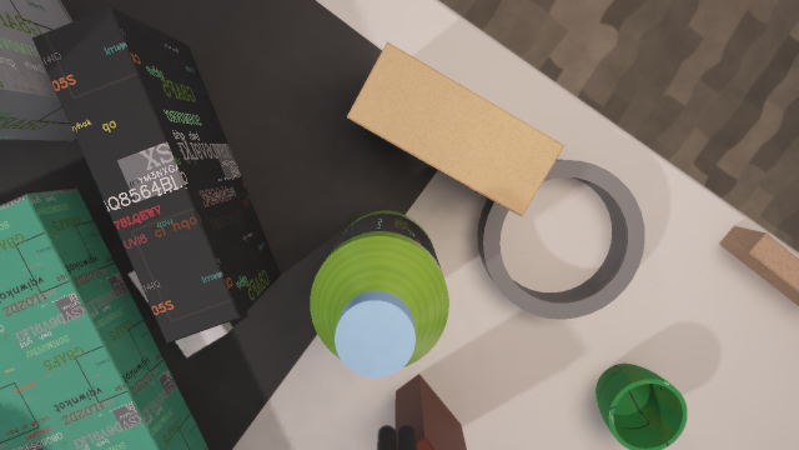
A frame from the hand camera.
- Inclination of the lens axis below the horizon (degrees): 82°
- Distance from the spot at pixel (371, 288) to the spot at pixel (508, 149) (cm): 8.7 cm
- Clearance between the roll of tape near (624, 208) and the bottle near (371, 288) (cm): 2.8 cm
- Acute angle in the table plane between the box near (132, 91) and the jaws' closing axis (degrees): 70°
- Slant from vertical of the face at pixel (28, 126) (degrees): 0°
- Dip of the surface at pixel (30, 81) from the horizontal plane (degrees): 90°
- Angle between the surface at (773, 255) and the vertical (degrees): 90°
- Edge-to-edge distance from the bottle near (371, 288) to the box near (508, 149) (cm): 3.4 cm
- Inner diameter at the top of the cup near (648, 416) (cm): 4.1 cm
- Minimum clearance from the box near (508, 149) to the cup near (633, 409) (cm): 13.5 cm
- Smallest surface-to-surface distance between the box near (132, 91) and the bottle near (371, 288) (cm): 3.6 cm
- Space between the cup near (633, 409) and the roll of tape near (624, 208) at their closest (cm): 4.5 cm
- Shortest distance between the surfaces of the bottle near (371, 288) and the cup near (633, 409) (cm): 12.6 cm
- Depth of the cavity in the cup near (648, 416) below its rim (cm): 3.3 cm
